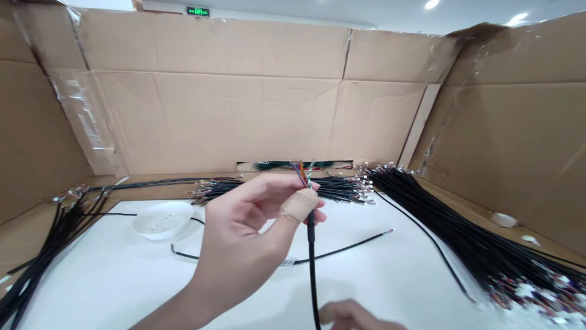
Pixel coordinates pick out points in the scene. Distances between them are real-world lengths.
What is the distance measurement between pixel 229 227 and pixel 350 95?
2.203 feet

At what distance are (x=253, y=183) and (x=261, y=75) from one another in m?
0.55

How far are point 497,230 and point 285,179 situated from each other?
65.3cm

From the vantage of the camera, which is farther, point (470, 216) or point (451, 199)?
point (451, 199)

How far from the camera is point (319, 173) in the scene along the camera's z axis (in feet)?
2.54

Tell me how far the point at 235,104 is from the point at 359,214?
555 millimetres

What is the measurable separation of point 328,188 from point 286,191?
1.671 feet

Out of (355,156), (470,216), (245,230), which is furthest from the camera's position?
(355,156)

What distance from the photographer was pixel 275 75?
53.7 cm

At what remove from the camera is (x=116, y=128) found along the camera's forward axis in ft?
1.81

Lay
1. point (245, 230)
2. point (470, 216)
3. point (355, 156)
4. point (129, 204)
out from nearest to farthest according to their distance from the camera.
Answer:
point (245, 230), point (129, 204), point (470, 216), point (355, 156)

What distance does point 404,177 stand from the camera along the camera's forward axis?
2.263 ft

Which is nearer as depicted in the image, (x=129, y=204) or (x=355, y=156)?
(x=129, y=204)

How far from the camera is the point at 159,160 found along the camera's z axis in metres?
0.64

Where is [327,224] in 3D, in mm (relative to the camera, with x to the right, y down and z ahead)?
(83, 190, 503)

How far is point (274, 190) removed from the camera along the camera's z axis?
6.00 inches

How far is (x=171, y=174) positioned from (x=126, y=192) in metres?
0.15

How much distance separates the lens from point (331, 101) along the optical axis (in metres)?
0.62

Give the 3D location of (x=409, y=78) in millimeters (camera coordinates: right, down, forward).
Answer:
(394, -391, 633)

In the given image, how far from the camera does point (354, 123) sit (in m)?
0.70

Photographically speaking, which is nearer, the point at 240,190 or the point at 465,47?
the point at 240,190

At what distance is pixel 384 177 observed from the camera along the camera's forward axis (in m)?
0.71

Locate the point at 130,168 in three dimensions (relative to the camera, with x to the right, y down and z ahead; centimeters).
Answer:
(-57.5, 1.4, 64.6)
